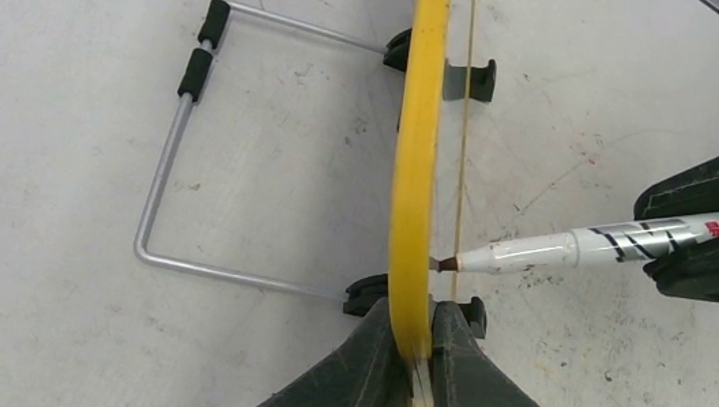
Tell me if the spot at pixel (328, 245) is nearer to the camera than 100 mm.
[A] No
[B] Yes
[A] No
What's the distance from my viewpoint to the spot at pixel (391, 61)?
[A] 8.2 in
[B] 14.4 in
[B] 14.4 in
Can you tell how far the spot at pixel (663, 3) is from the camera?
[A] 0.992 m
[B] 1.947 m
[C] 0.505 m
[C] 0.505 m
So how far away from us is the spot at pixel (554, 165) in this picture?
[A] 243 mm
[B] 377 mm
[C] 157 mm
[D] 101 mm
[B] 377 mm
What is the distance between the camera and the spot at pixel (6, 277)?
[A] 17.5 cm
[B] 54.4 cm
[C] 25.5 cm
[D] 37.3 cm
[C] 25.5 cm
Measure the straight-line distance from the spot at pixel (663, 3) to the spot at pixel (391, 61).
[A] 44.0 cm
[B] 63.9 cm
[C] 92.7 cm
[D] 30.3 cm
[D] 30.3 cm
